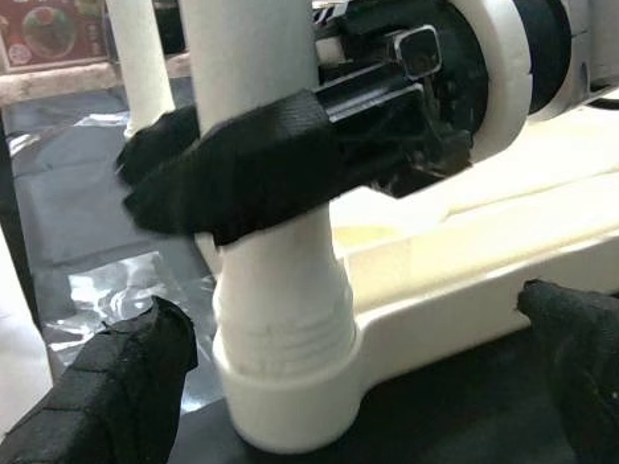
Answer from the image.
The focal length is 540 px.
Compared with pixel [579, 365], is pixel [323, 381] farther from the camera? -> Yes.
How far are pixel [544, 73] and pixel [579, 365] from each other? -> ~0.123 m.
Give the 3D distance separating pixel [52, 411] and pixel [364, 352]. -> ~0.148 m.
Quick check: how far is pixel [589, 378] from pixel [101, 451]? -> ~0.070 m.
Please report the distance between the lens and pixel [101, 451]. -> ~0.068 m.
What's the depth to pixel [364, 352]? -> ~0.204 m.
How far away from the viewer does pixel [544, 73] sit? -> ~0.175 m.
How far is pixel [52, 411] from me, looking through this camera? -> ~0.068 m.
